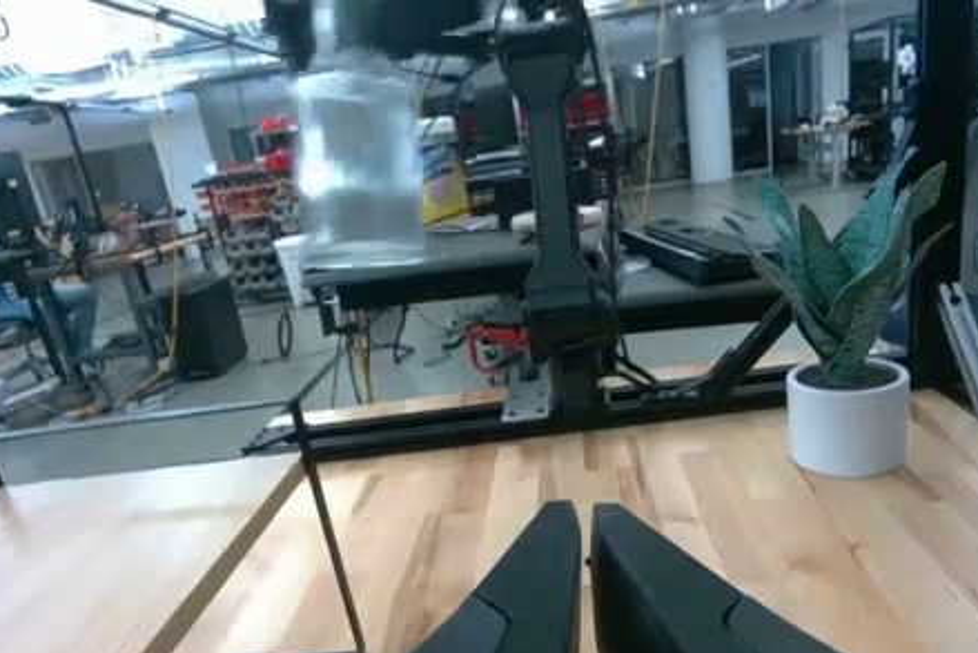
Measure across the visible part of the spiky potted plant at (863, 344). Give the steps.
True size ~ 19.6 cm
Edge pixels: (842, 231), (887, 472)
Size in pixels = sqrt((887 - 842)**2 + (472 - 231)**2) = 245 px
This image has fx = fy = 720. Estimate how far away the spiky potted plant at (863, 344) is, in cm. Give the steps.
Distance = focal length * true size / size in pixels = 720 * 19.6 / 245 = 57.6 cm
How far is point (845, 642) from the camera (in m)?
0.404
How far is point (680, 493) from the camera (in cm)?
59.7
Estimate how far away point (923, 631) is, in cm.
40.4
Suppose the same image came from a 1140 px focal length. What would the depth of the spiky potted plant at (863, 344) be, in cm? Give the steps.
Distance = focal length * true size / size in pixels = 1140 * 19.6 / 245 = 91.2 cm
